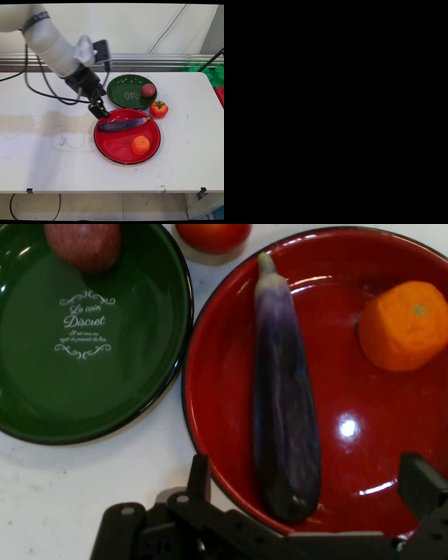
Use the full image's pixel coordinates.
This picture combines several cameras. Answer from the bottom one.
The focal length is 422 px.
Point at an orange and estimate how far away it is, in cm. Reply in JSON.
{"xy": [405, 326], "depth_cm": 31.1}
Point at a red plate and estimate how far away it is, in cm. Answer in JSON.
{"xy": [224, 399], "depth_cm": 36.4}
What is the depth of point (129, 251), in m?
0.398
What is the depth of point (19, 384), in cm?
39.2
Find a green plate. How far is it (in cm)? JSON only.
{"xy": [84, 393], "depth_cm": 38.4}
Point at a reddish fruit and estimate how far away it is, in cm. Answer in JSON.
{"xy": [82, 244], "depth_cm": 35.0}
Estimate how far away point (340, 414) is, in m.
0.351
